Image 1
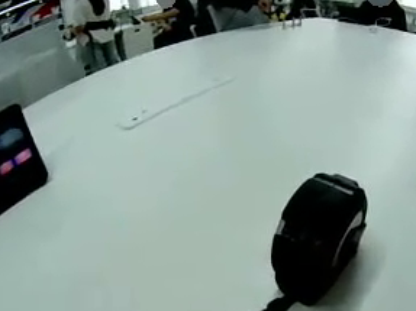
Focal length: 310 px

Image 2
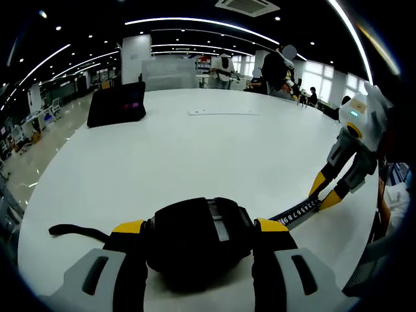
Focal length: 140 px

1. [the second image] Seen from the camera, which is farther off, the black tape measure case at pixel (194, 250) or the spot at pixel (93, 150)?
the spot at pixel (93, 150)
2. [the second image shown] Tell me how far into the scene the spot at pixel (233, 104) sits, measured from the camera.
24.9 in
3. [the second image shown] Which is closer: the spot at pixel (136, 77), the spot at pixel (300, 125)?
the spot at pixel (300, 125)
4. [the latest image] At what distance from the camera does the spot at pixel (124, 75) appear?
135.0 in
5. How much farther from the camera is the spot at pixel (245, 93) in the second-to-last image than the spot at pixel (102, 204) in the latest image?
18.1 in
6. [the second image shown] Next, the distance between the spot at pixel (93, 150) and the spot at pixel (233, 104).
24.1 in
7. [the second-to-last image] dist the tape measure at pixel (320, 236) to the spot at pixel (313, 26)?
62.1 in
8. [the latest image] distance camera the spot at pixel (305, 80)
153.9 in
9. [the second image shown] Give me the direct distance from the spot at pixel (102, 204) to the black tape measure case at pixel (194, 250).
6.7 in
